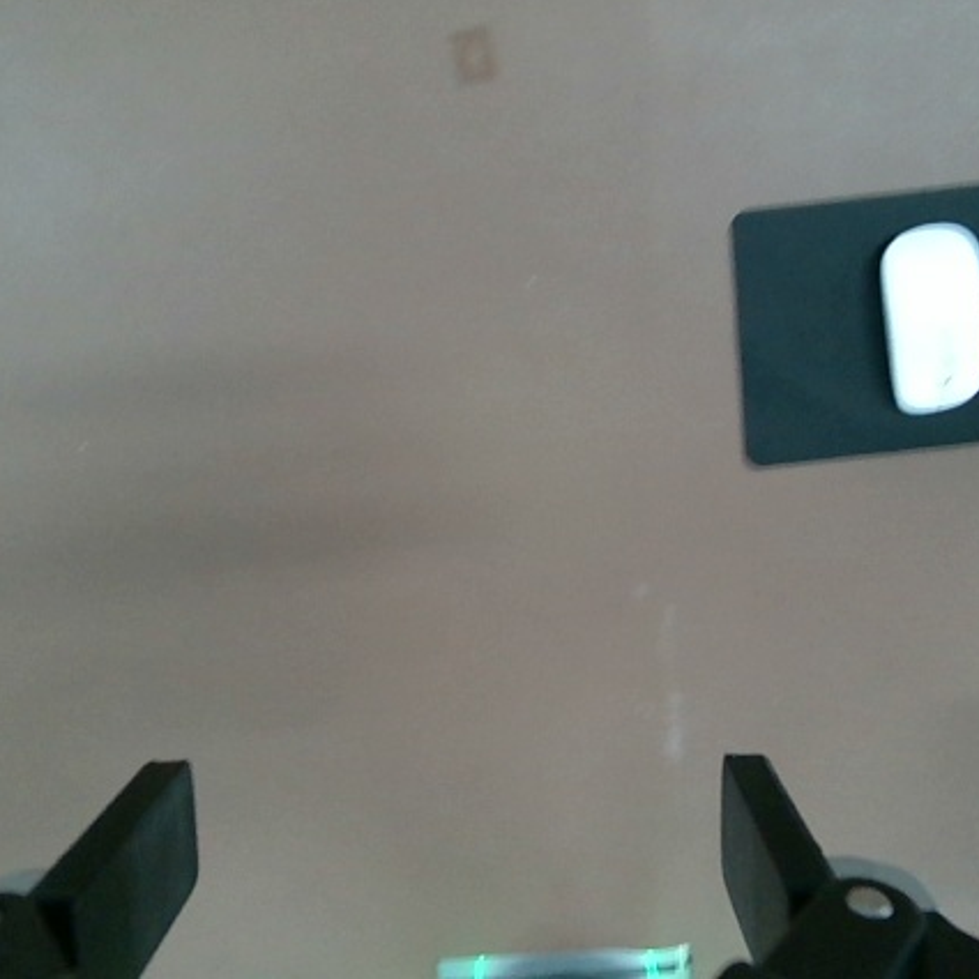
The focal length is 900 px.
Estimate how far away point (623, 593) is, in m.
0.601
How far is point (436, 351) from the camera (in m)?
0.556
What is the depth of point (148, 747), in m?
0.635
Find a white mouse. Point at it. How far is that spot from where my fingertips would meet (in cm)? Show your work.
Where the fingertips would meet: pixel (462, 773), depth ≈ 16.4 cm
White mouse: pixel (934, 270), depth ≈ 52.8 cm
Ahead = object depth − fingertip depth = 52.8 − 16.4 = 36.4 cm
Right of the fingertips ≈ 25.7 cm
Down from the fingertips ≈ -16.1 cm
Distance = √(ahead² + right² + down²) = √(36.4² + 25.7² + (-16.1)²) = 47.4 cm
